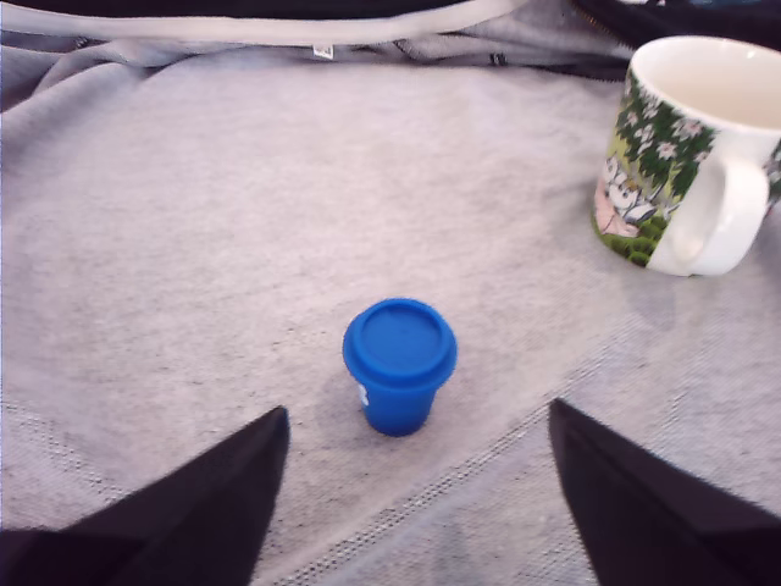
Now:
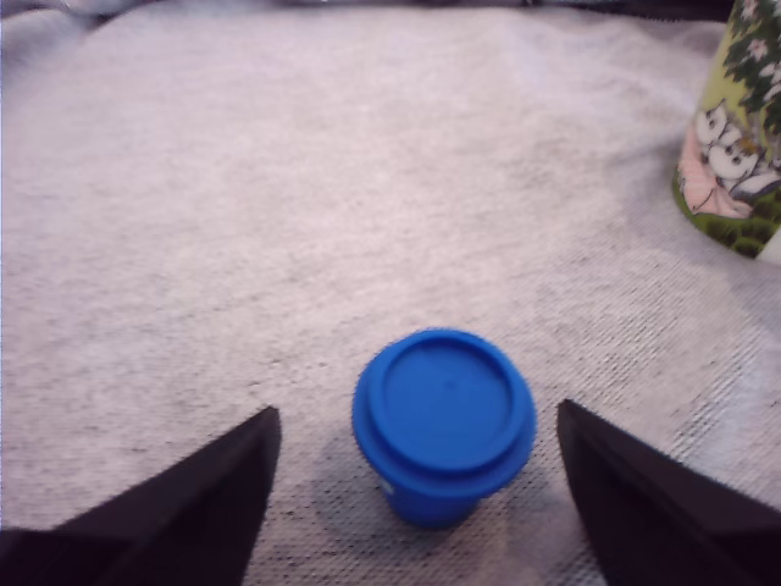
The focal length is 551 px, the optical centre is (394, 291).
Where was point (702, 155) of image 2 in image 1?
[605, 191]
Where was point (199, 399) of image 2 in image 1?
[237, 352]
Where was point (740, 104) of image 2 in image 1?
[624, 155]
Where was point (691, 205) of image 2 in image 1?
[600, 227]
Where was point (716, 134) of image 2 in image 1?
[612, 176]
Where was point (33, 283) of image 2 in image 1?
[114, 272]
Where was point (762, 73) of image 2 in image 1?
[635, 135]
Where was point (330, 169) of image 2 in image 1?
[332, 194]
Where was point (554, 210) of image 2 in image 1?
[499, 229]
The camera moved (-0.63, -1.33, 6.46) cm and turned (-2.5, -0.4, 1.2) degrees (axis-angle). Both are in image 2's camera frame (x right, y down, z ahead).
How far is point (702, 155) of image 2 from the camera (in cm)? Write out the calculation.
In image 1: (605, 191)
Lens distortion: small
With the camera's turn undone = (605, 191) rotated by (2.5, 0.4, -1.2) degrees = (609, 161)
Shift in x = 609 − 702 = -93 px
Pixels from centre = 609 − 394 = 215 px
Depth = (focal length × move right − pixels from centre × move ahead) / shift = (551 × (-0.63) − 215 × 6.46) / (-93) = (-347.13 − 1388.9) / (-93) = -1736.03 / (-93) = 18.7 cm
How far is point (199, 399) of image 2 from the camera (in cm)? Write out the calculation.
In image 1: (237, 352)
Lens distortion: small
With the camera's turn undone = (237, 352) rotated by (2.5, 0.4, -1.2) degrees = (243, 331)
Shift in y = 331 − 399 = -68 px
Pixels from centre = 331 − 291 = 40 px
Depth = (focal length × move down − pixels from centre × move ahead) / shift = (551 × (-1.33) − 40 × 6.46) / (-68) = (-732.83 − 258.4) / (-68) = -991.23 / (-68) = 14.6 cm
